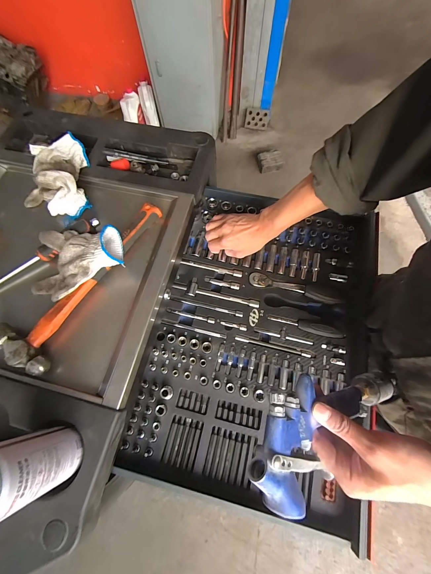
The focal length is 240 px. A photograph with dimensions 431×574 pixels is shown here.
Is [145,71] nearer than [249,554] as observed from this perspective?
No

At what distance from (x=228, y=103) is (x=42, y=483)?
214.9 cm

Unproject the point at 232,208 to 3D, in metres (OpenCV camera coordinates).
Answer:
(0.040, -0.180, 0.561)

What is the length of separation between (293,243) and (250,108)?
1.703m

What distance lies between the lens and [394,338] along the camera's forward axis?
0.268m

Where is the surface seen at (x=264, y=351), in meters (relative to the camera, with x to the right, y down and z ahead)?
(0.093, 0.122, 0.461)

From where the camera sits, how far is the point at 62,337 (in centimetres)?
38.7

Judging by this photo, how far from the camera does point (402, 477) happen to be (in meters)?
0.207

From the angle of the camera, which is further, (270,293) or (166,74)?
(166,74)

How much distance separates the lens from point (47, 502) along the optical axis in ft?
0.956

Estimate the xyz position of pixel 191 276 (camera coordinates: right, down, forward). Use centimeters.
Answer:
(-5.0, -2.2, 51.4)

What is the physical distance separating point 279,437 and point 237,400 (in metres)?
0.223

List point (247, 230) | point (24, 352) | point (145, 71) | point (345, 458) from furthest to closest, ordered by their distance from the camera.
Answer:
point (145, 71) > point (247, 230) > point (24, 352) > point (345, 458)

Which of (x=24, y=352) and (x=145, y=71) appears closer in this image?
(x=24, y=352)

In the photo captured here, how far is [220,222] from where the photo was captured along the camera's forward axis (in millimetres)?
476

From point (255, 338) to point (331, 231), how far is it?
293mm

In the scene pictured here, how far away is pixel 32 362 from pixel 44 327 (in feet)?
0.169

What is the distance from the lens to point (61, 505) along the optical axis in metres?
0.294

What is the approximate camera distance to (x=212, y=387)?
0.440 metres

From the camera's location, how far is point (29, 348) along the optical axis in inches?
13.79

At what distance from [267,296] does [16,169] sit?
0.579 m

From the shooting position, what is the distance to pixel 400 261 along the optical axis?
4.674 feet

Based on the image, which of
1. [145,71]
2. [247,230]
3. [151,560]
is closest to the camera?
[247,230]
